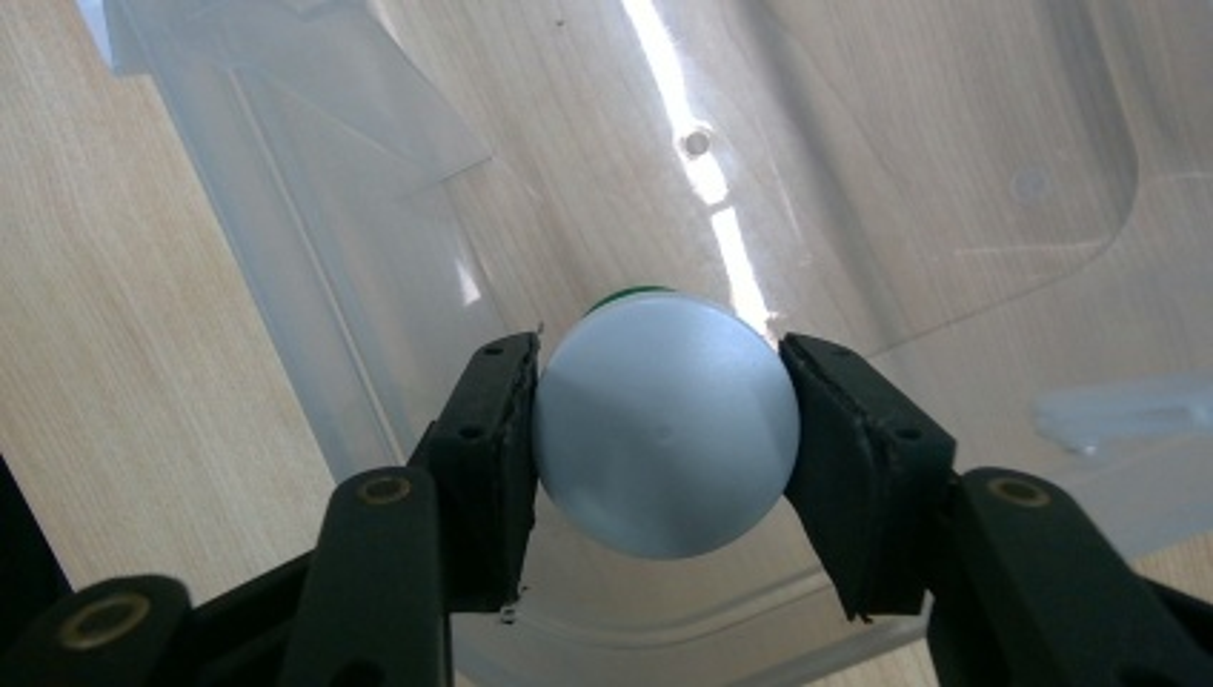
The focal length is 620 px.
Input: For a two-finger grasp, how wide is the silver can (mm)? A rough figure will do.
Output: about 37 mm
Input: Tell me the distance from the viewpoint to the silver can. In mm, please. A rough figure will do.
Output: about 84 mm
